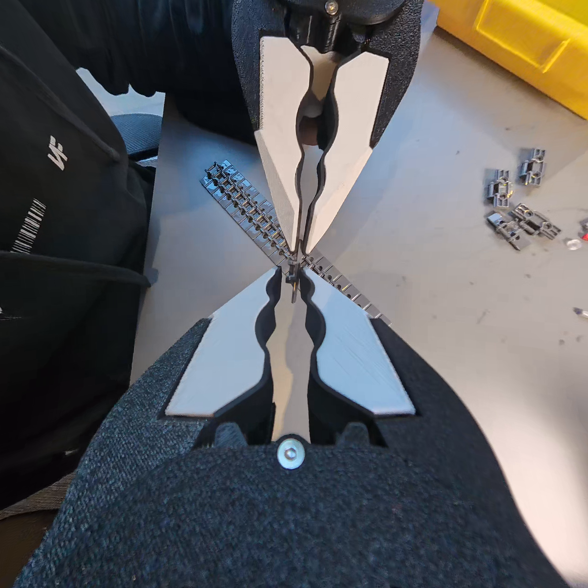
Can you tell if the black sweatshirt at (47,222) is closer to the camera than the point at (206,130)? Yep
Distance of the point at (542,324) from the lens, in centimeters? 19.1 cm
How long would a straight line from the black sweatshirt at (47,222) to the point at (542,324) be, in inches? 14.8 in
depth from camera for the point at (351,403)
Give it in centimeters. 6.5 cm
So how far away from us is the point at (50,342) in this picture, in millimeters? 180 mm
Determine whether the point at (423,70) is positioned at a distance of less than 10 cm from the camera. Nope
